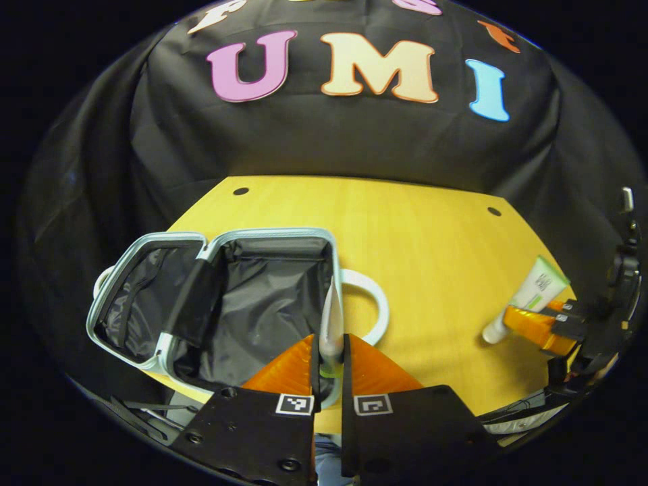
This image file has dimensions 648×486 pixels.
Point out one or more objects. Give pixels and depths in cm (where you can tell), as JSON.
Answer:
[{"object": "wooden table", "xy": [436, 236], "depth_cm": 46.6}, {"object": "grey tube", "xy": [331, 307]}, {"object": "pale blue suitcase", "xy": [329, 246], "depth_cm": 35.7}]

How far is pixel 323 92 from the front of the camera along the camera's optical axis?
0.479m

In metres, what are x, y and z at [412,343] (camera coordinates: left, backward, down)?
(-0.133, -0.274, 0.174)

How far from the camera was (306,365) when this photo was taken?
9.4 centimetres

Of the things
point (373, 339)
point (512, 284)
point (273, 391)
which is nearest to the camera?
point (273, 391)

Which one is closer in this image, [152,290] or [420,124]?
[152,290]

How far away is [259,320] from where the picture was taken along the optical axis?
0.306 m

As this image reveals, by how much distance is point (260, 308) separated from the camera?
321mm

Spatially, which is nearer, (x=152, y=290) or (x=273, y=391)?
(x=273, y=391)

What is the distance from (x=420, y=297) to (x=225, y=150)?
785 millimetres

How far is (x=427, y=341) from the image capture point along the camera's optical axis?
10.77 inches

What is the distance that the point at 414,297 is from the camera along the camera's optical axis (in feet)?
1.121

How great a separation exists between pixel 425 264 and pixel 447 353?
20.8cm

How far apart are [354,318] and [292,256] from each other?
16.7 centimetres

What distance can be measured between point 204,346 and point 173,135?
83.3 centimetres

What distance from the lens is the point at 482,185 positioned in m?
0.612

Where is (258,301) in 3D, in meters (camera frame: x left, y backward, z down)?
(0.109, -0.331, 0.108)

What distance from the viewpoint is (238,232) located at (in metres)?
0.381
